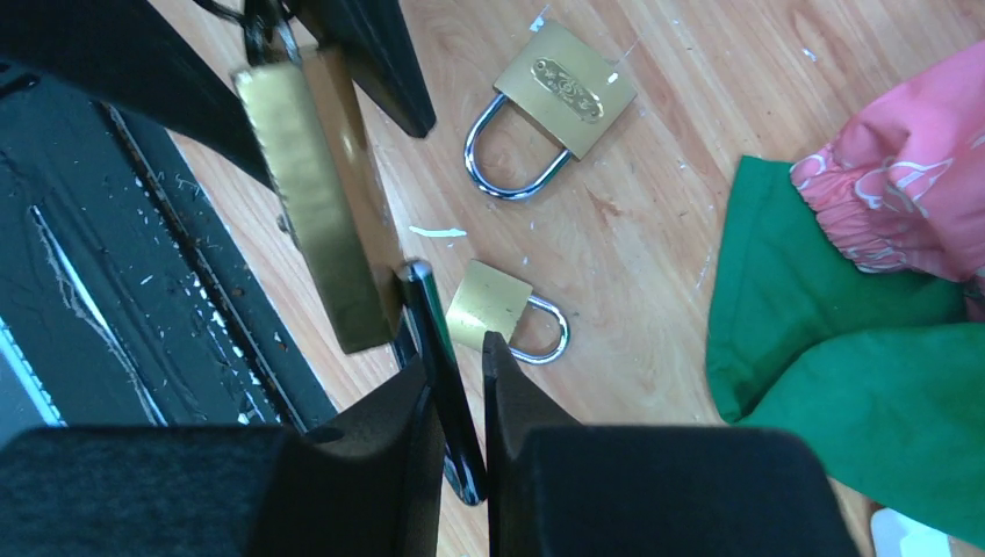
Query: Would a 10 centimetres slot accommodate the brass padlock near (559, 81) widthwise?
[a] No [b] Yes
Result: [b] Yes
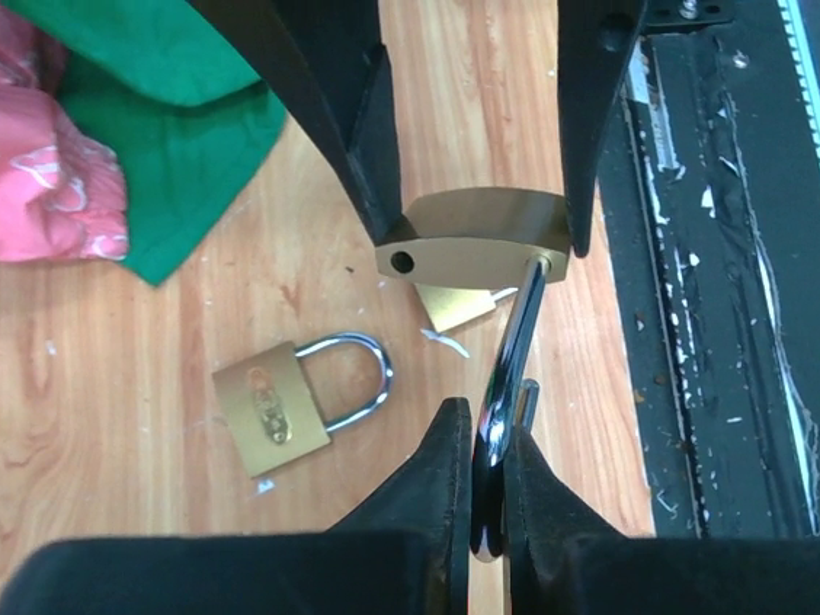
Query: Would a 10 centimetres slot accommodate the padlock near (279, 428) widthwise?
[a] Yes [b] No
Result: [a] Yes
